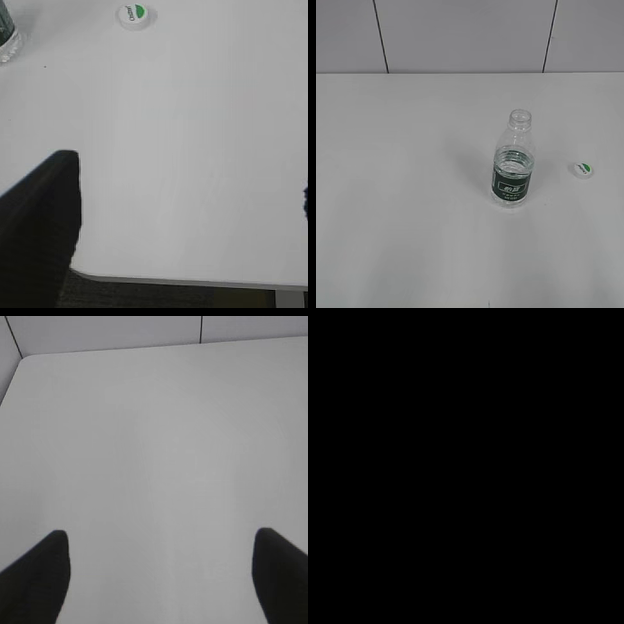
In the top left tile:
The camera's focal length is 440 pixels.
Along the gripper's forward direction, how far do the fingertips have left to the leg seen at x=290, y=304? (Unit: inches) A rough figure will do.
Approx. 6 in
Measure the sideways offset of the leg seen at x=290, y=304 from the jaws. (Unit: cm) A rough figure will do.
Right 8 cm
